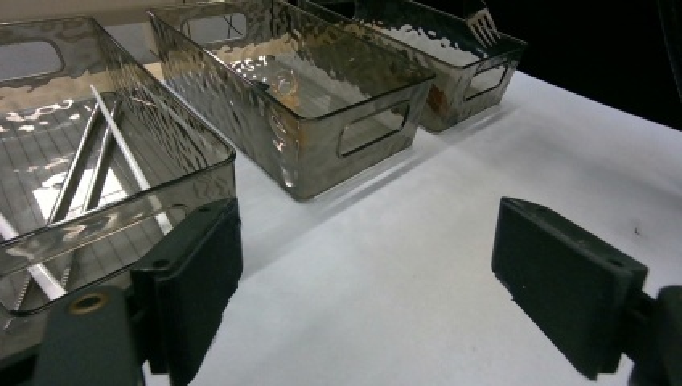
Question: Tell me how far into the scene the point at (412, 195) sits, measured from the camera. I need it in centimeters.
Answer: Close to 30.3cm.

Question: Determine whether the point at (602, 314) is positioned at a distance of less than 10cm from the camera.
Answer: yes

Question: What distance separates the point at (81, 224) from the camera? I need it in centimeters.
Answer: The depth is 15.1cm.

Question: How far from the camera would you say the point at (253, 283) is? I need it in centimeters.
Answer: I'd estimate 22.1cm.

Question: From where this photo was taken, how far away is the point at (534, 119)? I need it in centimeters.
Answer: Estimated at 43.5cm.

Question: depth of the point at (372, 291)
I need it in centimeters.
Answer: Around 22.7cm.

